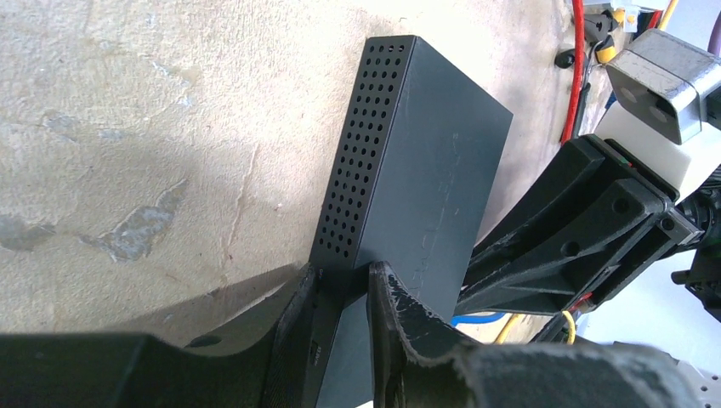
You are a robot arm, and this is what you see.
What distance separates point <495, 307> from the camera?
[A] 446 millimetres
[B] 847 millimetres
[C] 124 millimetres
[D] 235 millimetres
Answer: [D]
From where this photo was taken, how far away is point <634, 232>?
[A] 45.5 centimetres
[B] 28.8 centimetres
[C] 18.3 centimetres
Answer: [C]
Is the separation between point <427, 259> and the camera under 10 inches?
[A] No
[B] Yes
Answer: [B]
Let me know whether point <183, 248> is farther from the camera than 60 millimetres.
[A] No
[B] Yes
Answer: [B]
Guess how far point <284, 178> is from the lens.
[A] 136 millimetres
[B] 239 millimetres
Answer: [A]
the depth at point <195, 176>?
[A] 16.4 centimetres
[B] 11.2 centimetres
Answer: [B]
